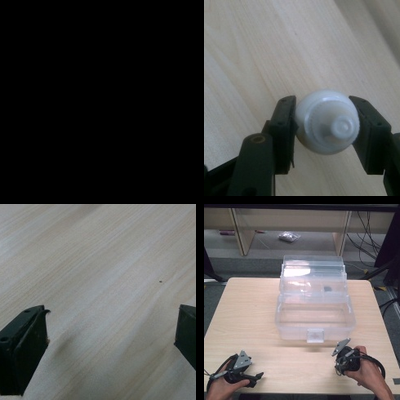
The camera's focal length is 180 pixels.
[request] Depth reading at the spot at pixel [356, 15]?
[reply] ~14.8 cm
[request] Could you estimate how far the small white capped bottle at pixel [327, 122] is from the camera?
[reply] ~7.3 cm
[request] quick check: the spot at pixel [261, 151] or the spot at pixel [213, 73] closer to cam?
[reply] the spot at pixel [261, 151]
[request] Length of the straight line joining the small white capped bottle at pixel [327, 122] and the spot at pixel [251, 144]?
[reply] ~3.1 cm
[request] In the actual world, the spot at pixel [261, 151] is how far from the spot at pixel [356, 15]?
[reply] ~13.7 cm
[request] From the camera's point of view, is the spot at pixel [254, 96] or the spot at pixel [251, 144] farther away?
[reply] the spot at pixel [254, 96]
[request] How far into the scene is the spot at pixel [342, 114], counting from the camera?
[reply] ~7.3 cm
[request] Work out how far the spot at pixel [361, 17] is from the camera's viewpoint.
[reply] ~14.8 cm
